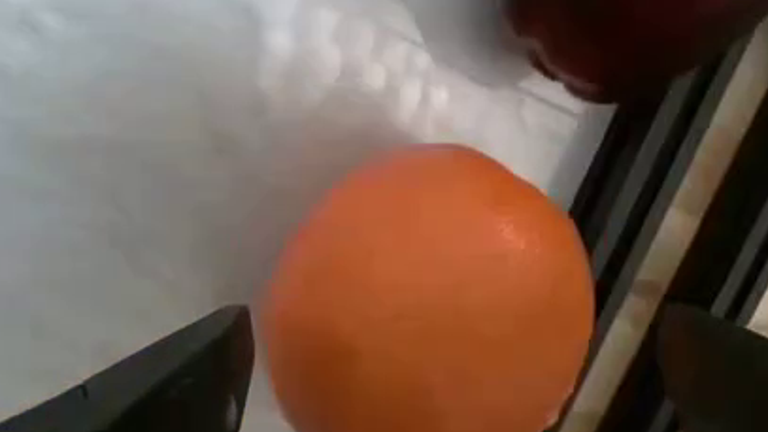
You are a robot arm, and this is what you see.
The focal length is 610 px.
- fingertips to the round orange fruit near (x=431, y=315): 2 cm
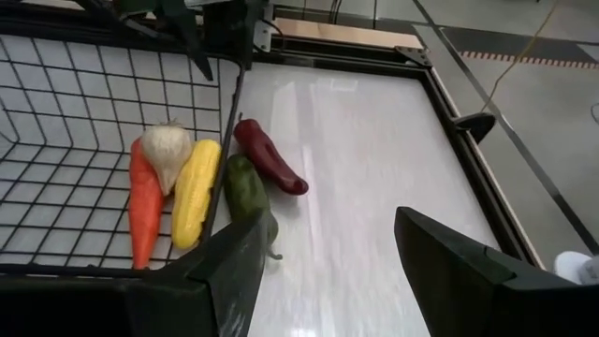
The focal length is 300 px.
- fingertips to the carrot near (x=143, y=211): 24 cm
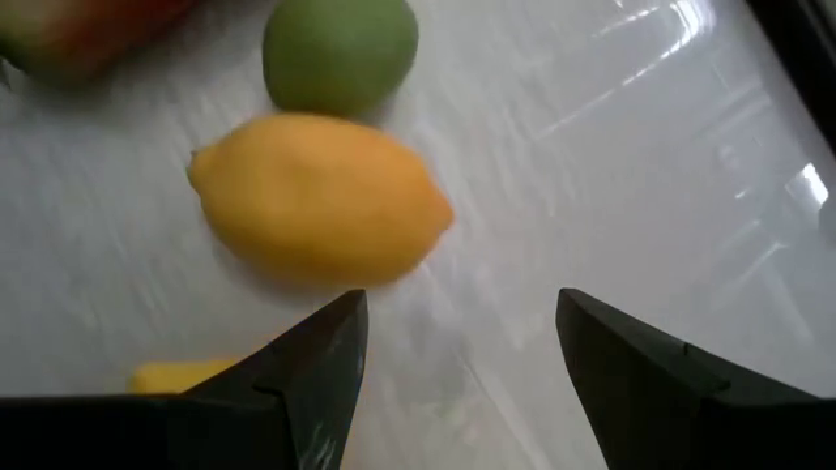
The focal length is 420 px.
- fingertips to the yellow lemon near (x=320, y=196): 5 cm
